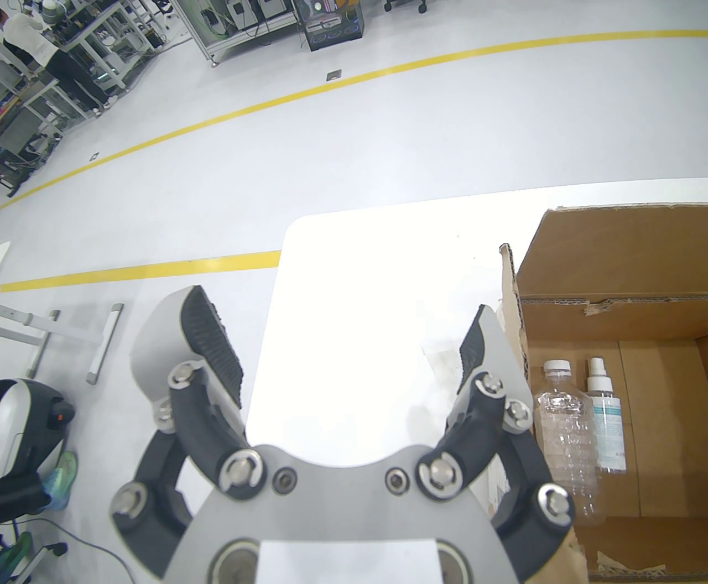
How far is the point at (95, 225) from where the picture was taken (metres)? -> 2.042 m
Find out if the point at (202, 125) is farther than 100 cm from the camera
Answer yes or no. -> Yes
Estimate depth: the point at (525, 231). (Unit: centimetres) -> 45.1 cm
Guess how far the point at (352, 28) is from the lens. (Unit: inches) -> 81.6 in
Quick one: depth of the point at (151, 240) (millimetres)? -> 1739 mm
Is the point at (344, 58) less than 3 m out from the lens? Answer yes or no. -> Yes
